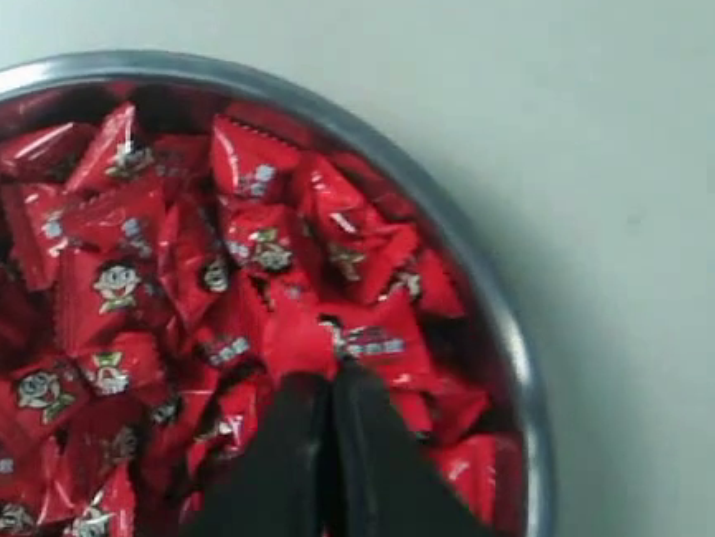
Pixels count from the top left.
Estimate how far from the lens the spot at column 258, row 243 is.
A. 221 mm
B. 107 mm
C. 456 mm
A
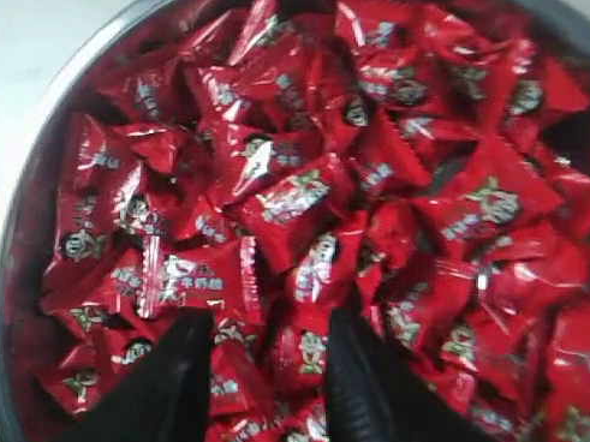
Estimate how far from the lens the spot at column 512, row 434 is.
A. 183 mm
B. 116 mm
A
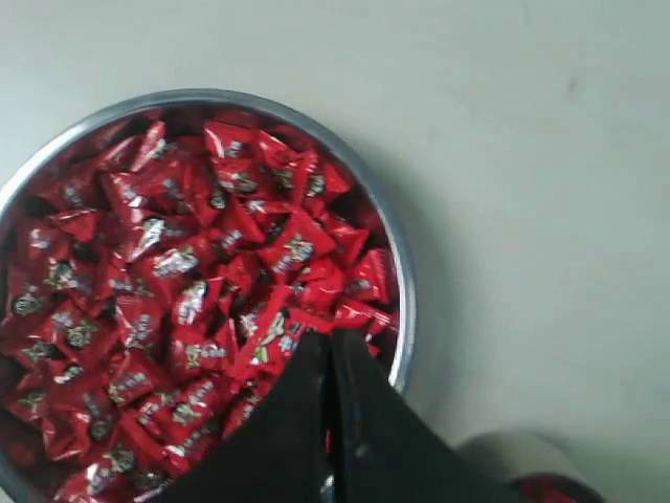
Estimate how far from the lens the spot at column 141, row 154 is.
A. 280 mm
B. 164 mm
A
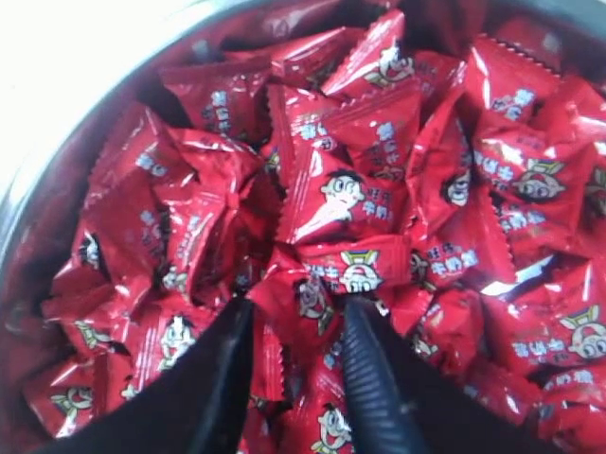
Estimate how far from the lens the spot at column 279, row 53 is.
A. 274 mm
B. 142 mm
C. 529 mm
B
